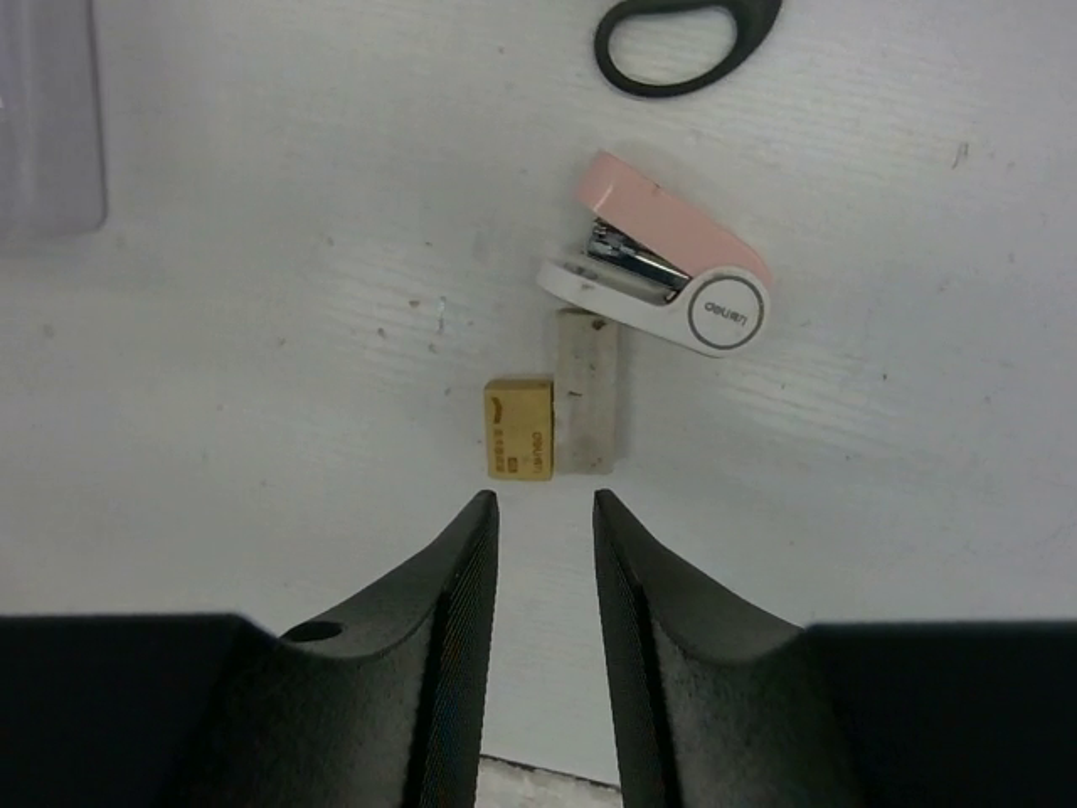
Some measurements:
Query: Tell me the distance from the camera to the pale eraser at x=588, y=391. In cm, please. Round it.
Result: 21 cm
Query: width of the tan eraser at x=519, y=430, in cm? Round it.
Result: 2 cm
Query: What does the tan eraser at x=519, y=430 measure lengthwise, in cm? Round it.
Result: 3 cm
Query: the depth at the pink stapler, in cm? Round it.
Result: 18 cm
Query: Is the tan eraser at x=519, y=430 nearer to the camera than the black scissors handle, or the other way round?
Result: the black scissors handle
